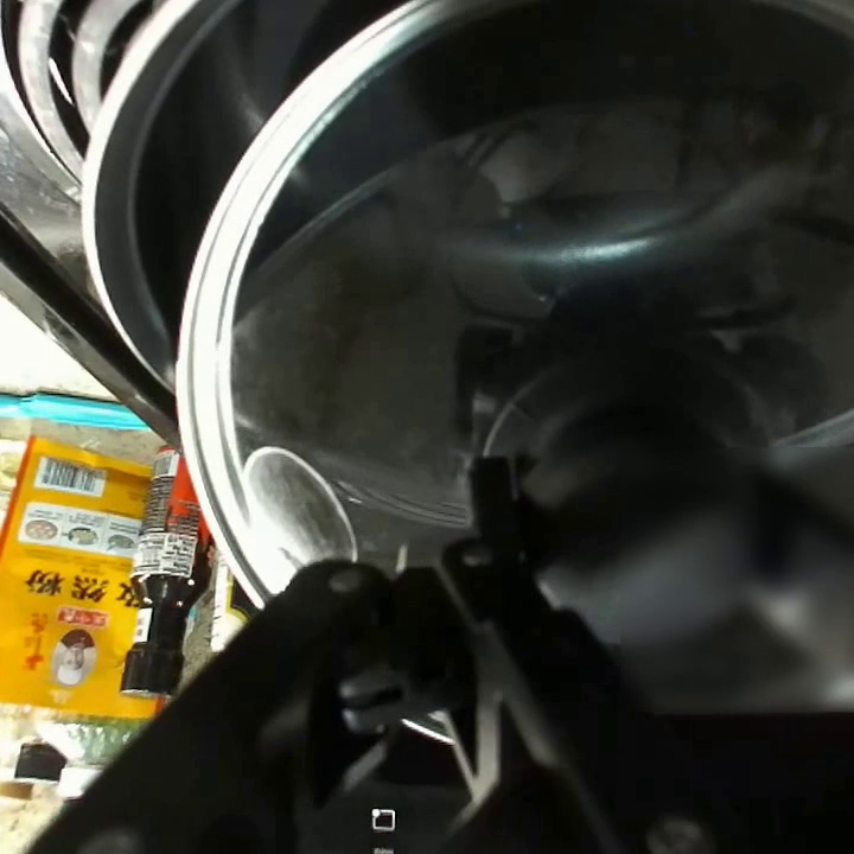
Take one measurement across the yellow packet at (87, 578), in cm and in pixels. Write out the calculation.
Real span ≈ 16.3 cm
Edges: (54, 707), (118, 461)
Apparent span = √((118 − 54)² + (707 − 461)²) = 254 px
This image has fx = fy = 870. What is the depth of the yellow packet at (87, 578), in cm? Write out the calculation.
Depth = focal length × real span / apparent span = 870 × 16.3 / 254 = 55.8 cm
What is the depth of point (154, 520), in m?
0.562
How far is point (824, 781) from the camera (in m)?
0.086
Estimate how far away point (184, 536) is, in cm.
55.4
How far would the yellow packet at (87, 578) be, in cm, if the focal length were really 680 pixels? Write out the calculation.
Depth = focal length × real span / apparent span = 680 × 16.3 / 254 = 43.6 cm
